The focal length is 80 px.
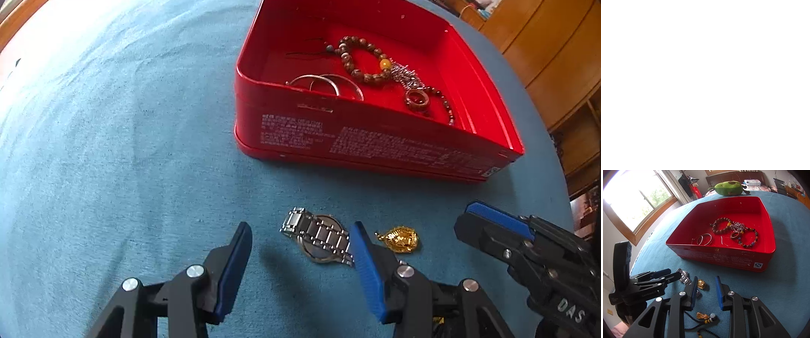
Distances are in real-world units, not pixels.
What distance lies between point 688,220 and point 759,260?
0.830 feet

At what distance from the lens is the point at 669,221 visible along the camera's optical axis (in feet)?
1.751

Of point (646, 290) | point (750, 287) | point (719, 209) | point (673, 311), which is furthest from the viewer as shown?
point (719, 209)

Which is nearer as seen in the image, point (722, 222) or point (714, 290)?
point (714, 290)

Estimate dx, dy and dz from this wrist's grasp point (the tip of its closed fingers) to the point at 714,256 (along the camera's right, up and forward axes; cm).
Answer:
(1.4, 4.0, 1.5)

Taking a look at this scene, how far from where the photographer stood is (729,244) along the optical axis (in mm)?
195

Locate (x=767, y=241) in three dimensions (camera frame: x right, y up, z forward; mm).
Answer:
(136, 37, 135)

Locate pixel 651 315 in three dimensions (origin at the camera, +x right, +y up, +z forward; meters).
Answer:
(-0.052, -0.053, 0.046)

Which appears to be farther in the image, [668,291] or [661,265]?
[661,265]

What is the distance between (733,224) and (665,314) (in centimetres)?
26.6

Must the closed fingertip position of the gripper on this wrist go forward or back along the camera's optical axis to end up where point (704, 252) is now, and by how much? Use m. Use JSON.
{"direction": "forward", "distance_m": 0.020}

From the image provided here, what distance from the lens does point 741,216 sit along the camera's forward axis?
23.3 cm

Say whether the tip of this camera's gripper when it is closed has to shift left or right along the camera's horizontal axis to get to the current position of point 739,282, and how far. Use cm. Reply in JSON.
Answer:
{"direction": "right", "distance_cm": 6.3}

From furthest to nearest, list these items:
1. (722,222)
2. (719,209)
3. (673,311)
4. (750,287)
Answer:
(719,209)
(722,222)
(750,287)
(673,311)

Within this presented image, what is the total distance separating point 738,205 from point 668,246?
0.884ft

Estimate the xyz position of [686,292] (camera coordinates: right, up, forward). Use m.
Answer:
(-0.022, -0.038, 0.078)

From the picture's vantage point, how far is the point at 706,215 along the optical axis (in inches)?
12.29

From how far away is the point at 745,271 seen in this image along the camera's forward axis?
14.6 centimetres

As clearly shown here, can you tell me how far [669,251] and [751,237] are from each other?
28.9cm

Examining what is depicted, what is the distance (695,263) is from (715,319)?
14.5 centimetres

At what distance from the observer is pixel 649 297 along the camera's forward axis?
0.092 m

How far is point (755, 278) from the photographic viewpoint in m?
0.130

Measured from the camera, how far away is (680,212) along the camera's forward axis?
543mm

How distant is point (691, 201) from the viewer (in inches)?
68.19

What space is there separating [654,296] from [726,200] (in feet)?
1.111

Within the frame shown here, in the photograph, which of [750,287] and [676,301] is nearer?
[676,301]

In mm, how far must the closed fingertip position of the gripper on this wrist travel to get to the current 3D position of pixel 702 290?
49
